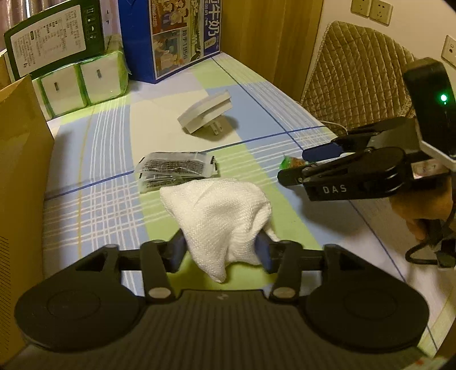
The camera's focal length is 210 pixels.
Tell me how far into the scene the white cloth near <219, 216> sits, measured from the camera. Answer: 14.0 centimeters
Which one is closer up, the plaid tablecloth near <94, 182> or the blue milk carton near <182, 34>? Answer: the plaid tablecloth
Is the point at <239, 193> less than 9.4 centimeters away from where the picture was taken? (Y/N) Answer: N
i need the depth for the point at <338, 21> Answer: 53.6 centimeters
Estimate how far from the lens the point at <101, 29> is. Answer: 25.7 centimeters
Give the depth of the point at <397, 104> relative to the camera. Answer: 45.7 centimeters
